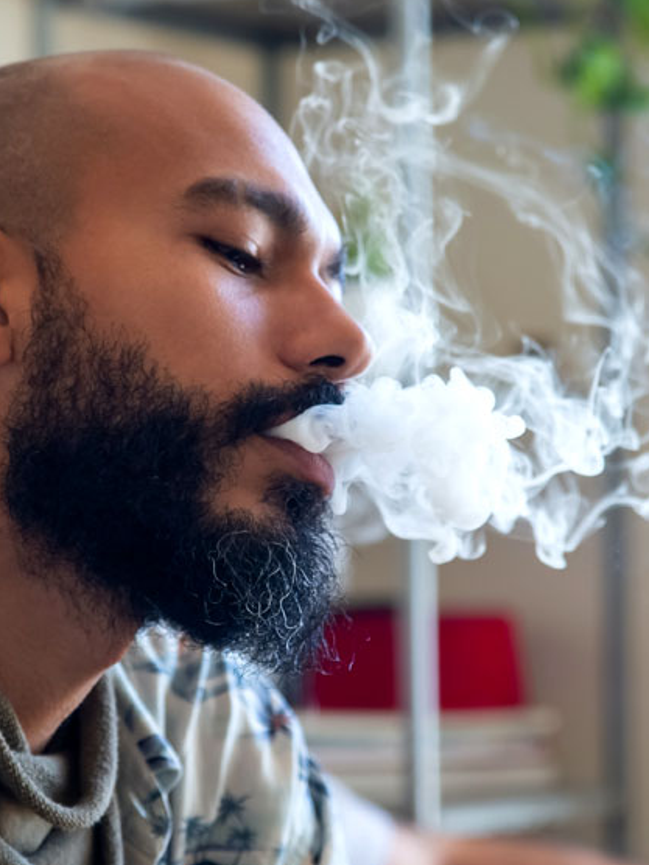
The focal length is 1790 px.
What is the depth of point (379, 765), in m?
2.30
